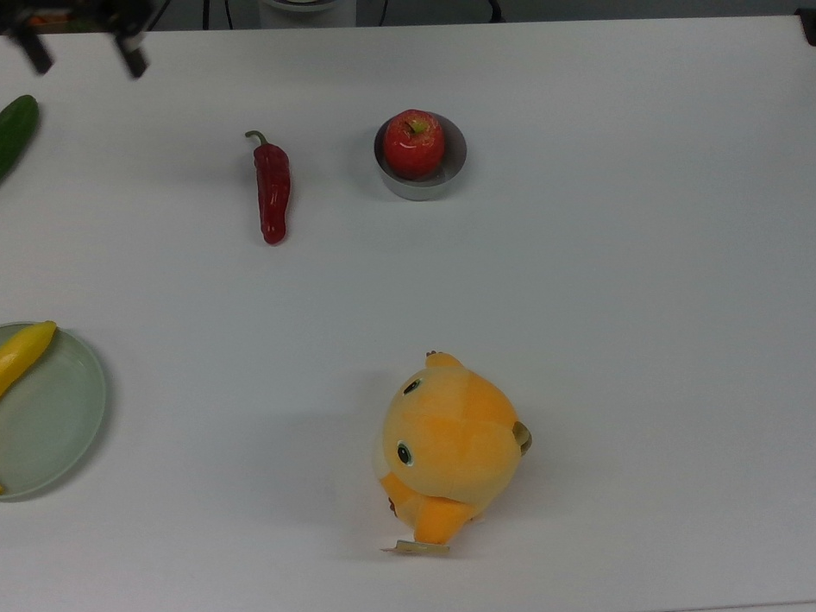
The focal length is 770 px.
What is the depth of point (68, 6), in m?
0.57
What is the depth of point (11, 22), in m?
0.61
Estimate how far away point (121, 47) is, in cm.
59.7
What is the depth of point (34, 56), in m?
0.63
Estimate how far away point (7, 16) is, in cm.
60.3
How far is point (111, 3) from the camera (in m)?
0.59
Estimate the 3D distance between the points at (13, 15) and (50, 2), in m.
0.04
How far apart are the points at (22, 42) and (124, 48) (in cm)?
9.4
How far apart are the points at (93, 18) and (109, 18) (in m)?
0.01
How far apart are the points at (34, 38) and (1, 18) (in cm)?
2.8
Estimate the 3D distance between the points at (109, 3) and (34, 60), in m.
0.10
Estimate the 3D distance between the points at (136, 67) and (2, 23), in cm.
11.4
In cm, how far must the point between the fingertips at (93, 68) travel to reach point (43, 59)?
4.4
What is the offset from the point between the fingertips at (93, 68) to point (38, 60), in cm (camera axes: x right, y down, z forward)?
-4.5, -0.6, -0.2
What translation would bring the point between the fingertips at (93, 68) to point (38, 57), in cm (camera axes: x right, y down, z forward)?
-4.5, -0.9, -0.2
